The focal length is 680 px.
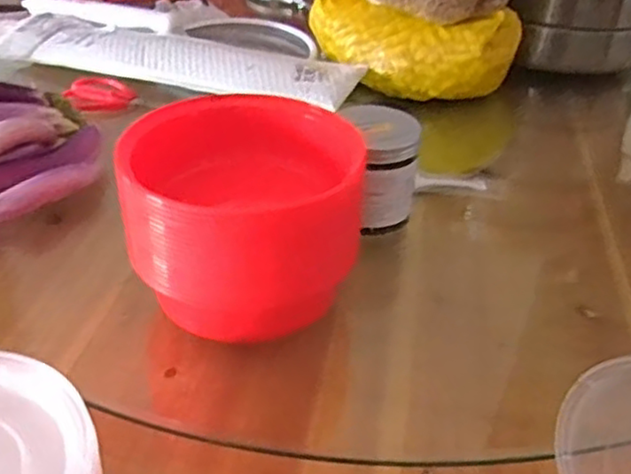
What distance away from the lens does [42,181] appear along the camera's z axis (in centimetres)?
62.4

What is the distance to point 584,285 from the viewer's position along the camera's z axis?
1.965ft

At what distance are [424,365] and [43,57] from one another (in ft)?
2.17

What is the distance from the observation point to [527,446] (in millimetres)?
464

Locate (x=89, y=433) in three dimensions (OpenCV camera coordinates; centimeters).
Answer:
(-13.2, 11.5, 39.6)

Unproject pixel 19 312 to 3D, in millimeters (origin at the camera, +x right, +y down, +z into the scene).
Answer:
(-245, 62, 566)

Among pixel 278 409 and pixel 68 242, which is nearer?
pixel 278 409

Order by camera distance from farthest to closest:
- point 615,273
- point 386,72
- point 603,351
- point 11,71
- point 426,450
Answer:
point 11,71 → point 386,72 → point 615,273 → point 603,351 → point 426,450

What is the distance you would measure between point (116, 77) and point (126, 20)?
5.76 inches

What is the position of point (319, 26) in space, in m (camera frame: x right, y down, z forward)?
(0.005, -0.270, 0.893)

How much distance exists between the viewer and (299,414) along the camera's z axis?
0.50 m

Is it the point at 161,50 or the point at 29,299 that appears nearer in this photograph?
the point at 29,299

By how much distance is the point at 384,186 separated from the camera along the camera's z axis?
589 mm

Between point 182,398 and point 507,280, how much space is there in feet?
1.01

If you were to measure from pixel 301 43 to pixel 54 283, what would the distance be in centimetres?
52.6

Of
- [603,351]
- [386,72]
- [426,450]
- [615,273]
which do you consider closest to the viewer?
[426,450]

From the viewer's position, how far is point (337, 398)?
0.50 m

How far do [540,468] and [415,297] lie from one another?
0.644 ft

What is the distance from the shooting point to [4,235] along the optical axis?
0.65 meters

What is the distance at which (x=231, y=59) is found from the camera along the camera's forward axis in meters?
0.84

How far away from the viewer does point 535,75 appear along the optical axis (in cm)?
98.4

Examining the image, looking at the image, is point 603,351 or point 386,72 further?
point 386,72

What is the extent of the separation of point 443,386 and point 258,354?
0.15 metres
